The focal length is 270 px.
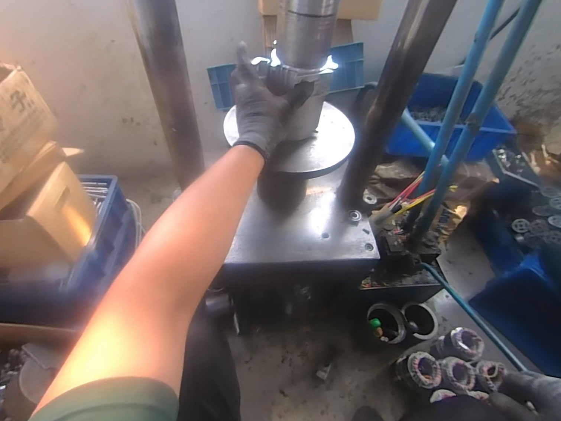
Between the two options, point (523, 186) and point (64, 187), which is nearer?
point (64, 187)

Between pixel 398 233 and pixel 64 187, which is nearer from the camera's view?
pixel 64 187

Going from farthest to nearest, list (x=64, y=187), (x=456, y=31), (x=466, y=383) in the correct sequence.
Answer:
(x=456, y=31) > (x=466, y=383) > (x=64, y=187)

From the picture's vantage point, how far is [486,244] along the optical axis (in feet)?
3.787

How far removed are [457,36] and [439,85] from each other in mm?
161

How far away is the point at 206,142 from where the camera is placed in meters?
1.132

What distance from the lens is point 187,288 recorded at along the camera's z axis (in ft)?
0.881

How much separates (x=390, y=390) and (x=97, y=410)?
0.879 metres

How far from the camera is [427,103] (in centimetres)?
97.4

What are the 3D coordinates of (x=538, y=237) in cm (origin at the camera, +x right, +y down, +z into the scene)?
(89.6, 9.4, 94.6)

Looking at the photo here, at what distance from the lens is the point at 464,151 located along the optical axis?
1.818 feet

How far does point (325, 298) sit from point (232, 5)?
3.156ft

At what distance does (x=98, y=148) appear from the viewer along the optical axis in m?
1.120

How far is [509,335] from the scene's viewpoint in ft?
3.062

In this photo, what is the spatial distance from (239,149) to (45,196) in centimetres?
50.2

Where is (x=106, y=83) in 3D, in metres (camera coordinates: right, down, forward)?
(-0.618, -0.448, 0.966)

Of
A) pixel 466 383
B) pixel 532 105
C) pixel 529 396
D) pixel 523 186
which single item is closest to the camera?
pixel 529 396

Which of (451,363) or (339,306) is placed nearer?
(451,363)

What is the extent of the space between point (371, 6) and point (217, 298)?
3.252 feet

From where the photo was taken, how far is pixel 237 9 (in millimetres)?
837

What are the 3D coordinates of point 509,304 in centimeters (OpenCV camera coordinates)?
(76.2, 31.1, 90.7)

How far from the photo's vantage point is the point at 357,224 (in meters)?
0.661

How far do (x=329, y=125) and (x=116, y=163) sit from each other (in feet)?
3.309
